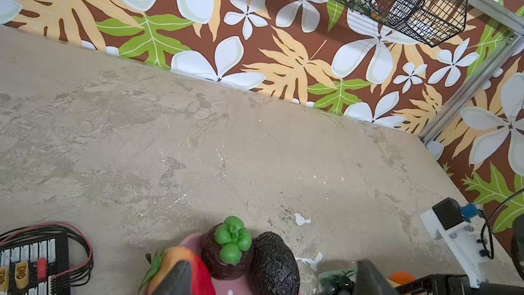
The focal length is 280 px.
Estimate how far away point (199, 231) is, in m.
0.38
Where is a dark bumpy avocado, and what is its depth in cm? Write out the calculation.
Pixel: (274, 278)
Edge pixels: (250, 266), (298, 274)
Apparent size = sqrt((298 - 250)^2 + (274 - 266)^2) = 49 px
Physical size ≈ 5.7 cm
Depth = focal length * physical size / apparent size = 280 * 5.7 / 49 = 32.6 cm
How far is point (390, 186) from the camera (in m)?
0.64
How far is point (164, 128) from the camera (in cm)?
48.7
